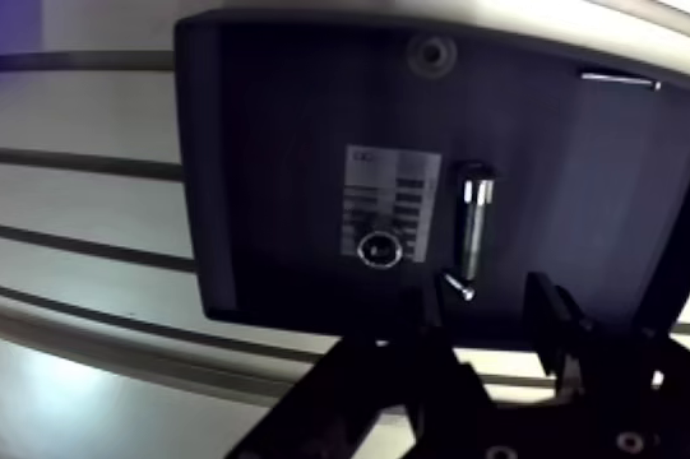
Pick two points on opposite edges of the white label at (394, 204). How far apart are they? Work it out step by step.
True span ≈ 3.6 cm
Edge pixels: (343, 200), (433, 208)
Span in pixels = √((433 - 343)² + (208 - 200)²) = 90 px
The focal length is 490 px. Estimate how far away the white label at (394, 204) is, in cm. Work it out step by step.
Distance = focal length × true span / span in pixels = 490 × 3.6 / 90 = 19.6 cm
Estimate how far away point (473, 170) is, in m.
0.183
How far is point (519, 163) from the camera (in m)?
0.185
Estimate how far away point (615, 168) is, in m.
0.183
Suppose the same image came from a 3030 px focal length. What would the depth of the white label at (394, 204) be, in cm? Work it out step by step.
Distance = focal length × true span / span in pixels = 3030 × 3.6 / 90 = 121.2 cm
